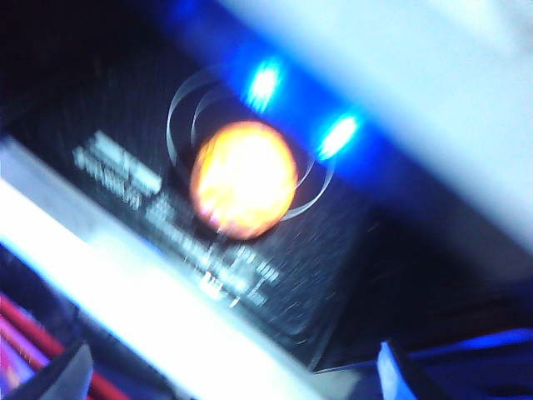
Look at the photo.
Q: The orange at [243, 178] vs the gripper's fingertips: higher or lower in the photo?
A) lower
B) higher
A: B)
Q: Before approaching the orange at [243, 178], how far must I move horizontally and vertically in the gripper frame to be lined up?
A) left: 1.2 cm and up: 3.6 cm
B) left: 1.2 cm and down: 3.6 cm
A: B)
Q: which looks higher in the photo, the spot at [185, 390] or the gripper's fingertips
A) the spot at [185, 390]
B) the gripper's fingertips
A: B)
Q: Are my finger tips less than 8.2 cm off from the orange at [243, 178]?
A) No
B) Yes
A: A)
